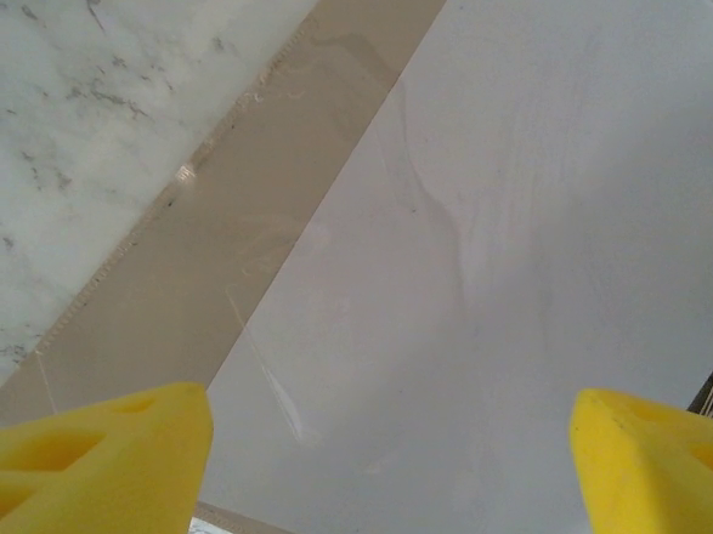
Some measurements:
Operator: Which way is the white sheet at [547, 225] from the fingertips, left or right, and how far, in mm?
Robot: My estimate is 67mm to the right.
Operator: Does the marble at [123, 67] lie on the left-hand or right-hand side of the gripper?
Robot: Looks like left.
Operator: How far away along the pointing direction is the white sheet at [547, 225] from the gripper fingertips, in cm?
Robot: The white sheet at [547, 225]: 12.3cm.
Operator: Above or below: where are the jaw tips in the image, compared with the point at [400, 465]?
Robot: The jaw tips appear above the point at [400, 465] in the image.
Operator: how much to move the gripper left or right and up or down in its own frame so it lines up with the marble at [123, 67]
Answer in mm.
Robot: The gripper should go 83mm to the left and 54mm up.
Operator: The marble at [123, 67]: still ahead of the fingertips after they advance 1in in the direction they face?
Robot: yes
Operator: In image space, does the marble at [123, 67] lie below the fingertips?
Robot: No.
